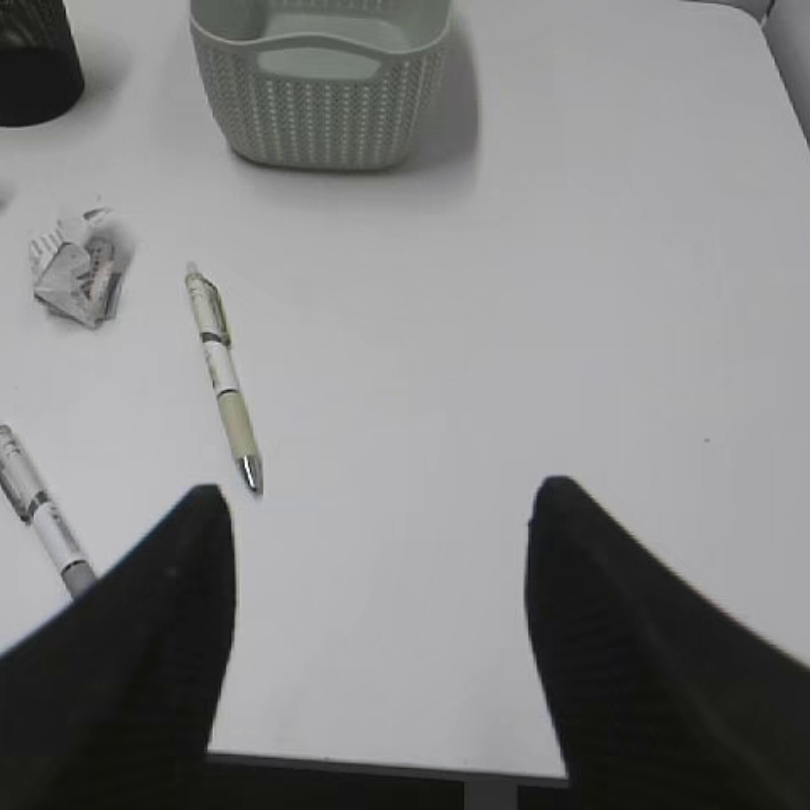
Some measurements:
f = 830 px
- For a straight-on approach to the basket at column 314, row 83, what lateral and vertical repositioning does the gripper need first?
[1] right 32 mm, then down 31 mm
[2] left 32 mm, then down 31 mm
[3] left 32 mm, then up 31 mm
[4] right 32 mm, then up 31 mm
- 3
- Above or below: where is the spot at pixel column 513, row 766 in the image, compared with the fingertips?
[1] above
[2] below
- 2
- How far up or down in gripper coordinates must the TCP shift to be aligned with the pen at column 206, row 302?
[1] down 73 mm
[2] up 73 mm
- 1
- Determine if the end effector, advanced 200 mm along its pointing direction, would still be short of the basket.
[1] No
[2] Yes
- 2
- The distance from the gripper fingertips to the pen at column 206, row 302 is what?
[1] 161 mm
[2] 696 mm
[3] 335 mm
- 3
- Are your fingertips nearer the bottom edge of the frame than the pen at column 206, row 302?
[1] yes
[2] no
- 1
